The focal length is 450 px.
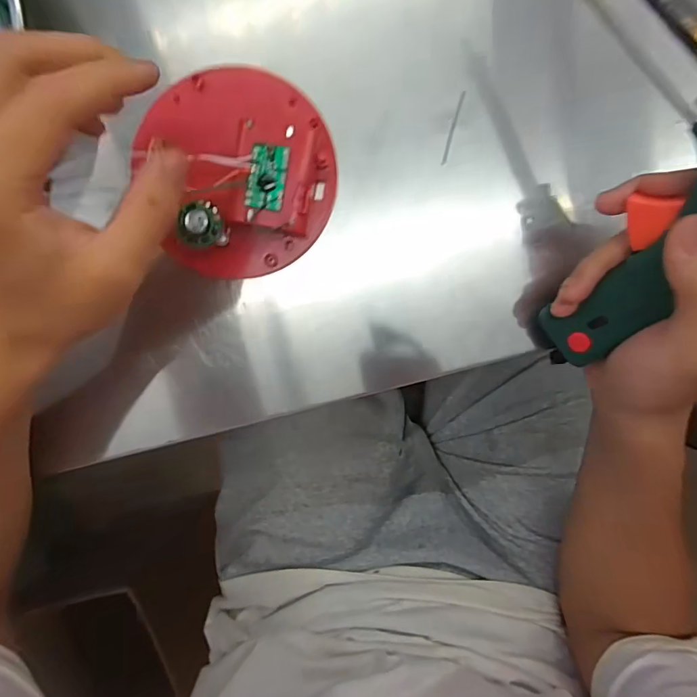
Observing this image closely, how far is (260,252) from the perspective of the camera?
0.901ft

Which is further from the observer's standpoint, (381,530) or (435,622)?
(381,530)

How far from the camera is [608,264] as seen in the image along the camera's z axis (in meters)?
0.23

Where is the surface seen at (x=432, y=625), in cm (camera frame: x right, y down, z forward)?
(6.7, 22.3, 36.2)

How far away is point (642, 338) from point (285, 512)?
1.040 feet

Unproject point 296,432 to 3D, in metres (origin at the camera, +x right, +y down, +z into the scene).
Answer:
(-0.048, 0.076, 0.408)

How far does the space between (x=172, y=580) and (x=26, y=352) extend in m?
1.14

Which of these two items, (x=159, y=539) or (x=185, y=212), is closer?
(x=185, y=212)

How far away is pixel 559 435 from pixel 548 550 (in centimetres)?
10.6

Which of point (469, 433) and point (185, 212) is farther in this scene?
point (469, 433)

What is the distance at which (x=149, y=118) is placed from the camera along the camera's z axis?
0.27 metres

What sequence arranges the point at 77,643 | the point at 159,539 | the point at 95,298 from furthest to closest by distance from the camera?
the point at 159,539 → the point at 77,643 → the point at 95,298

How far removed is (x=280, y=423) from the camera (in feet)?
1.33

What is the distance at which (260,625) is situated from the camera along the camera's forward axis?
40.7 centimetres

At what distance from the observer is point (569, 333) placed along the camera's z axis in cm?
25.4

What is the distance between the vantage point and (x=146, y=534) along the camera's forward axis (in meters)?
1.14

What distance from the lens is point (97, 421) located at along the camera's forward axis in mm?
327

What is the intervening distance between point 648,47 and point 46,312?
0.28 metres

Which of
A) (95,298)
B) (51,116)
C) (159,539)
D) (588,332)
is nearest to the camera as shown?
(51,116)

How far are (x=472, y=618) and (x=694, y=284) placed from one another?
31.3 centimetres

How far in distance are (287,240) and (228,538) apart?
0.32 metres

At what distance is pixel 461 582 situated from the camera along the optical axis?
391mm

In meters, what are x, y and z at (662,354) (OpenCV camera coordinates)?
(0.142, 0.003, 0.203)
